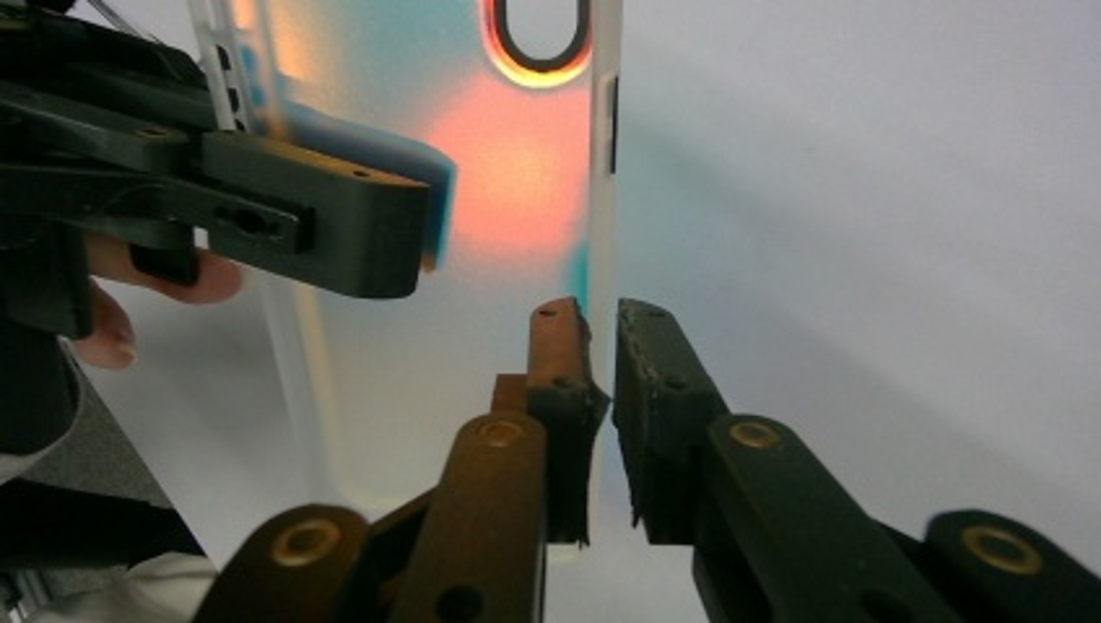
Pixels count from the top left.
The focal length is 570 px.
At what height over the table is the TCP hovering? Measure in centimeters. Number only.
8.3
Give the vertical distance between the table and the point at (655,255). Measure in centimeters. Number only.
0.0
